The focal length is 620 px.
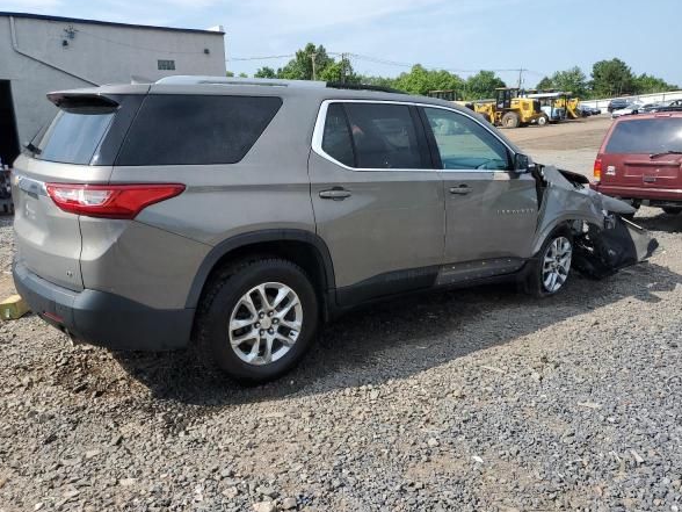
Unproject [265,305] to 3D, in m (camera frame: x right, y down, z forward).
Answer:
(-0.46, 0.30, 3.72)

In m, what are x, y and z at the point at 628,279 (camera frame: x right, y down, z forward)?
(2.99, 0.24, 6.44)

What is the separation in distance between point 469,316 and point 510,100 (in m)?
42.7

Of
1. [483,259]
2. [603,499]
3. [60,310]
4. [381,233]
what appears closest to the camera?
[603,499]

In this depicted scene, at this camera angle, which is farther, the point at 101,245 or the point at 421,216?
the point at 421,216

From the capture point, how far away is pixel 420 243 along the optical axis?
448 cm

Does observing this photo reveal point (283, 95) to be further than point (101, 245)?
Yes

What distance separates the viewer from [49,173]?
336 centimetres

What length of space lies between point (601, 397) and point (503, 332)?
1.18m

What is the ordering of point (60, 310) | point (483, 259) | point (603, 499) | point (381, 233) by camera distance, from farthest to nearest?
1. point (483, 259)
2. point (381, 233)
3. point (60, 310)
4. point (603, 499)

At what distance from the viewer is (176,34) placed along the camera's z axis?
54.0 ft

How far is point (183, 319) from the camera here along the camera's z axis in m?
3.41

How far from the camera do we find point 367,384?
392 centimetres

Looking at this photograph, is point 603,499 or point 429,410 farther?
point 429,410

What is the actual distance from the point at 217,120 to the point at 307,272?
44.1 inches

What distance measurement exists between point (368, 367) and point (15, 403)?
2.19 meters

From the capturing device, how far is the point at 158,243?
3237mm

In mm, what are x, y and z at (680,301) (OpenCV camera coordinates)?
(3109, 415, 5676)

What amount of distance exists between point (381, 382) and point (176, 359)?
1.41 metres

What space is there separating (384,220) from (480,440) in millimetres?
1604

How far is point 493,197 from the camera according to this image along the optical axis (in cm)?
499

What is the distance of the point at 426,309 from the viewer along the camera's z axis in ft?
17.8

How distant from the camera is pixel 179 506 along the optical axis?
8.83ft
